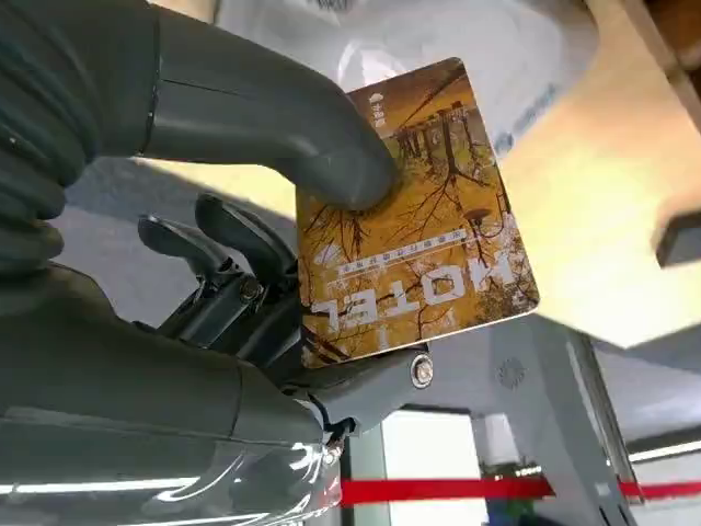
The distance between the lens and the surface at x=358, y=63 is 0.166 meters.
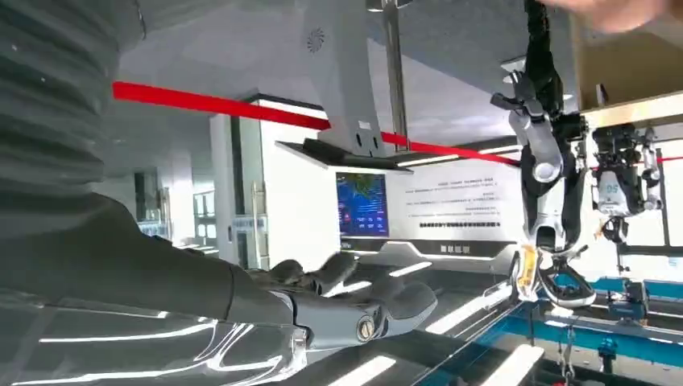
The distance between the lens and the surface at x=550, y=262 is 1.663 meters.
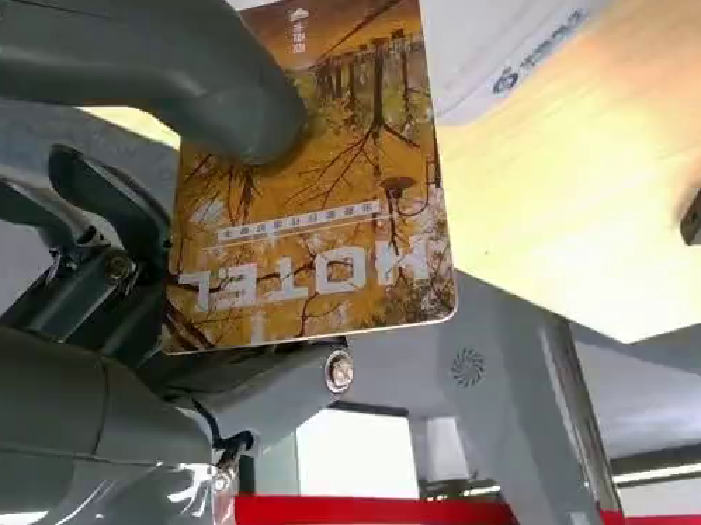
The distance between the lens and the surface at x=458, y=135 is 0.274 meters.
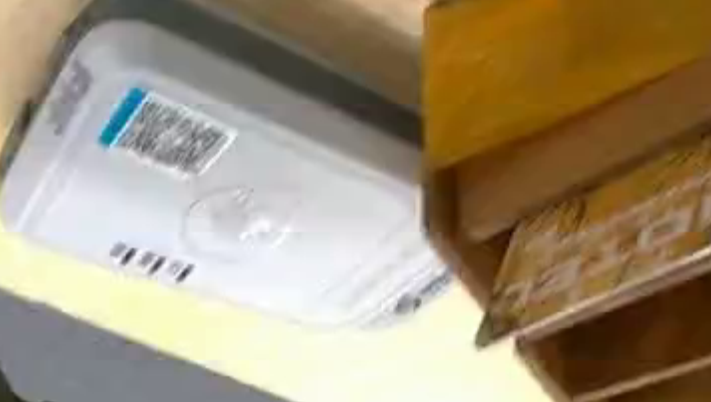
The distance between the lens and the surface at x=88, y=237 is 0.257 meters.
